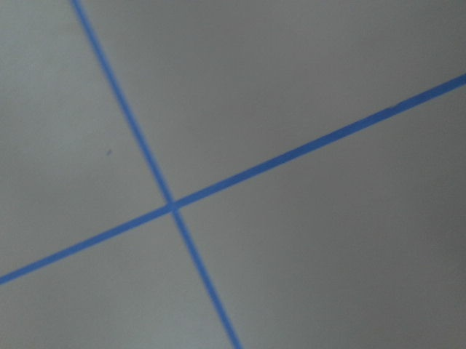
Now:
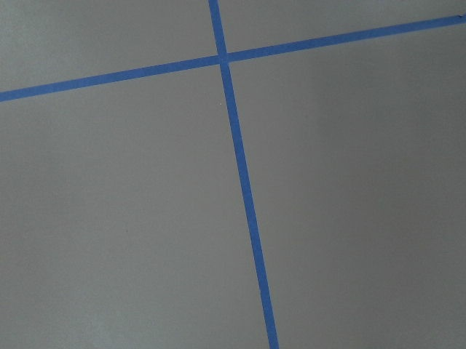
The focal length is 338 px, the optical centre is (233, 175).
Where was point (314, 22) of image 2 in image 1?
[247, 150]
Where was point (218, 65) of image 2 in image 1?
[170, 213]
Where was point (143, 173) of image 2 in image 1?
[135, 317]
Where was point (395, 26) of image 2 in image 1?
[327, 133]
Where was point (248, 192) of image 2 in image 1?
[226, 319]
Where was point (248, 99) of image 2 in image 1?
[205, 236]
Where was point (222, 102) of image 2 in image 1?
[183, 244]
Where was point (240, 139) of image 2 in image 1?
[207, 273]
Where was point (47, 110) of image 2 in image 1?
[49, 278]
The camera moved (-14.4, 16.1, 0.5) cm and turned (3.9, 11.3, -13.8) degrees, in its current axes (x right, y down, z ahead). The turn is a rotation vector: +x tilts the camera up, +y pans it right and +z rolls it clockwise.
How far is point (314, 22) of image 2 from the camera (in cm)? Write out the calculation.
Same point in image 1: (247, 150)
Lens distortion: small
Corrected for the turn = (247, 150) rotated by (-3.9, -11.3, 13.8) degrees = (183, 169)
Disparity in y = 169 - 22 = 147 px
Pixels from centre = 169 - 175 = -6 px
Depth = (focal length * move down - pixels from centre * move ahead) / disparity = (338 * 16.1 - (-6) * 0.5) / 147 = (5441.8 - (-3)) / 147 = 5444.8 / 147 = 37.0 cm
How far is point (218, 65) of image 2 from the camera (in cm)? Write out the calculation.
Same point in image 1: (170, 213)
Lens distortion: small
Corrected for the turn = (170, 213) rotated by (-3.9, -11.3, 13.8) degrees = (86, 214)
Disparity in y = 214 - 65 = 149 px
Pixels from centre = 214 - 175 = 39 px
Depth = (focal length * move down - pixels from centre * move ahead) / disparity = (338 * 16.1 - 39 * 0.5) / 149 = (5441.8 - 19.5) / 149 = 5422.3 / 149 = 36.4 cm
